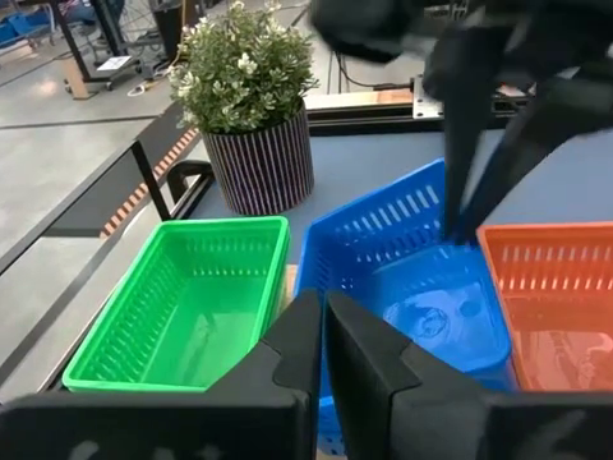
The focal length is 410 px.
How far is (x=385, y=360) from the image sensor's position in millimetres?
67

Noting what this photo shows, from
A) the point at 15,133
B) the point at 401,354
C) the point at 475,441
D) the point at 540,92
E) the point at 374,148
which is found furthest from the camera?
the point at 15,133

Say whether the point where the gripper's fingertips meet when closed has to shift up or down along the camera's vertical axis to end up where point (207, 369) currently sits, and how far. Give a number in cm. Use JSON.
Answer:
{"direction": "down", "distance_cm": 8.3}

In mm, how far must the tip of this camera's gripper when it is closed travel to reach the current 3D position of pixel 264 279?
246

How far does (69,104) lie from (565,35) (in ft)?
13.875

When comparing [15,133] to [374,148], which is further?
[15,133]

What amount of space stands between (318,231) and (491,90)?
16.2cm

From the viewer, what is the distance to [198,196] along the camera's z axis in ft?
1.860

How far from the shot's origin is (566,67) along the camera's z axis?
0.168 m

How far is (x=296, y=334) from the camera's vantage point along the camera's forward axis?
0.076 m

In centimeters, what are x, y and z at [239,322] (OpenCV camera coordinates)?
(-5.4, 7.4, 32.8)

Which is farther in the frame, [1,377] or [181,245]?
[1,377]

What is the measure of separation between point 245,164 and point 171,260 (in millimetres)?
176

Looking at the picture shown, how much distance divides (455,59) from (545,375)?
211 mm

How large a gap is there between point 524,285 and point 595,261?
4.7cm

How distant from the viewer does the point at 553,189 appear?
0.482 metres

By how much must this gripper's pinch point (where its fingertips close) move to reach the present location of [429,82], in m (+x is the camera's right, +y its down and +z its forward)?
(0.048, -0.083, 0.070)

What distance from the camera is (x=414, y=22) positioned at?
7.21 inches

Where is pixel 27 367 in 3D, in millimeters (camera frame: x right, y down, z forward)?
(-1017, 500, 1434)

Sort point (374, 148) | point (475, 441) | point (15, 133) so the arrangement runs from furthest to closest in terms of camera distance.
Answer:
point (15, 133), point (374, 148), point (475, 441)

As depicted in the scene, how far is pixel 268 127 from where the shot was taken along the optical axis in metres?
0.456

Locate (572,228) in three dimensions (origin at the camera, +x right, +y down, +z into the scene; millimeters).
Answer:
(178, -1, 285)

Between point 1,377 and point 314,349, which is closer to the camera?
point 314,349

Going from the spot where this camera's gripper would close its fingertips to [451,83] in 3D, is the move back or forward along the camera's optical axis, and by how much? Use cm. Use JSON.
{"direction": "forward", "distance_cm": 6.4}

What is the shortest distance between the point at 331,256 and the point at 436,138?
0.377 m

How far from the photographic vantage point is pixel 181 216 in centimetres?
52.8

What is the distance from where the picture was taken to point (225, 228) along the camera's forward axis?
1.083 feet
